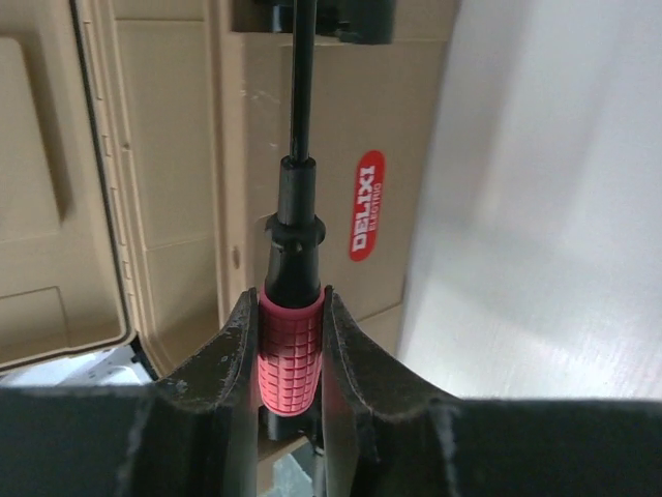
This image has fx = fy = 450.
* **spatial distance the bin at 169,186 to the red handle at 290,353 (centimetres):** 32.3
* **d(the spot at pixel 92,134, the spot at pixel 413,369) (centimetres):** 35.3
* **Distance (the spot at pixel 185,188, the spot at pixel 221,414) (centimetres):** 39.7
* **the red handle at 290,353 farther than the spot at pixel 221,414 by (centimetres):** 8.0
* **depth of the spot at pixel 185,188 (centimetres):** 42.2
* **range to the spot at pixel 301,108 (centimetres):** 10.2
